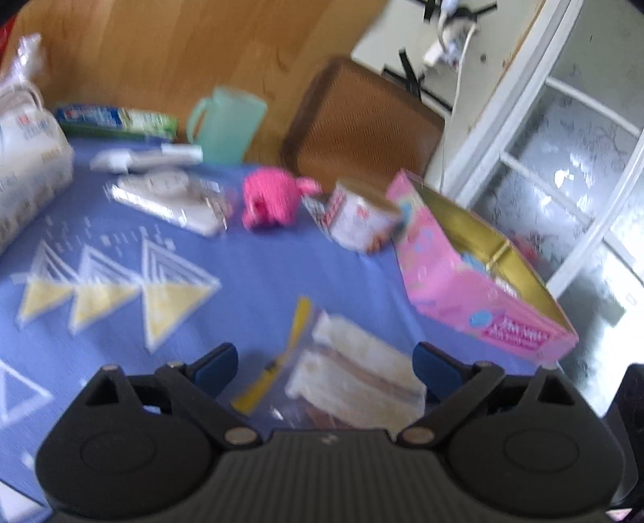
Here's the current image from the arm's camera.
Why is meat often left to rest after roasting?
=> Resting lets the juices settle, so less of them run out when the meat is cut.
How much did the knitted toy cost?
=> I can't tell what it cost from a photo.
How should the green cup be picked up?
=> Grip it gently by its handle or around its sides, keeping it upright in case there is something in it.
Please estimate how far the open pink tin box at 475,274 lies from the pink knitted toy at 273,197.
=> ~19.4 centimetres
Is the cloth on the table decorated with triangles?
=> Yes, it is.
